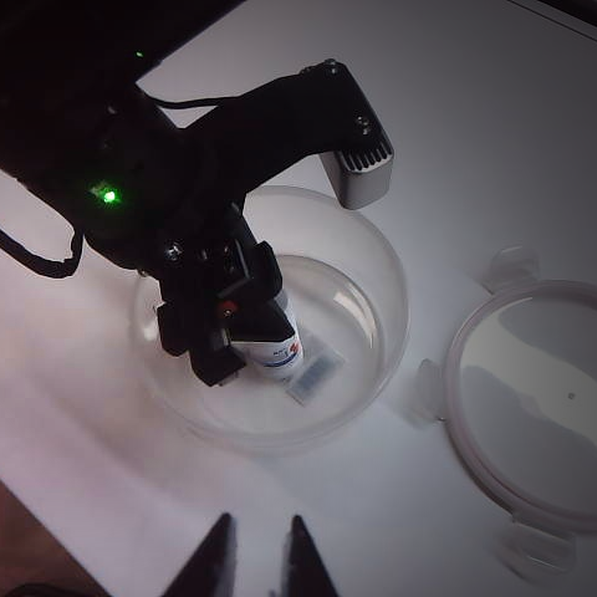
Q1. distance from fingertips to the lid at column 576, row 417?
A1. around 0.304m

